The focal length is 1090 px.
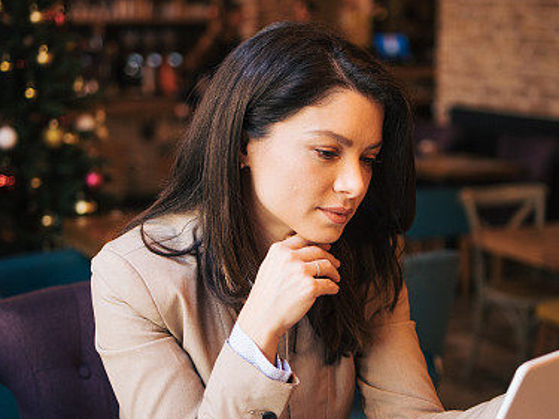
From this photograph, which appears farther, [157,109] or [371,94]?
[157,109]

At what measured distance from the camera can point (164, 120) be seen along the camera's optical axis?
10.4m

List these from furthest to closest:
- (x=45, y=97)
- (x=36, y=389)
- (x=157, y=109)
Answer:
(x=157, y=109) > (x=45, y=97) > (x=36, y=389)

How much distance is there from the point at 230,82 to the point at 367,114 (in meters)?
0.24

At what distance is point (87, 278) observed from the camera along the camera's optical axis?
382 cm

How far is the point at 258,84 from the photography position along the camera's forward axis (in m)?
1.75

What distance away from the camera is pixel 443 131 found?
8.18 metres

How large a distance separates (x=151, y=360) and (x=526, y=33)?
21.4 feet

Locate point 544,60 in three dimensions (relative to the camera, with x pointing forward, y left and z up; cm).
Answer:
(758, -185, 104)

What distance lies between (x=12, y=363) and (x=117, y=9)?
357 inches

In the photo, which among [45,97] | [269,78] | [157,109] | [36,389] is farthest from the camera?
[157,109]

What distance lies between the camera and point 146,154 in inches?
413

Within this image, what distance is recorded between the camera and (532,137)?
7.43 metres

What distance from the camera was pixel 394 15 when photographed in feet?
42.9

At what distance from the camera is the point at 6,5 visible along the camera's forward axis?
6076mm

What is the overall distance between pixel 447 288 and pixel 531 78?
4.61 metres

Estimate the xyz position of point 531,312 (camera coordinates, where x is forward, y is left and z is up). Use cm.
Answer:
(570, -133, -54)

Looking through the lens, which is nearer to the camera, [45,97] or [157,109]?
[45,97]

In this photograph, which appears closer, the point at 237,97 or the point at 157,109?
the point at 237,97

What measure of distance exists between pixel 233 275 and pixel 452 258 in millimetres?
1754

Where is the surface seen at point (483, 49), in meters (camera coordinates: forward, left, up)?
(8.27, -1.56, 1.21)

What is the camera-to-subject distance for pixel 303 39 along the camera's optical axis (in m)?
1.78

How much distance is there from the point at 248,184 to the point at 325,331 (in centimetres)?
28
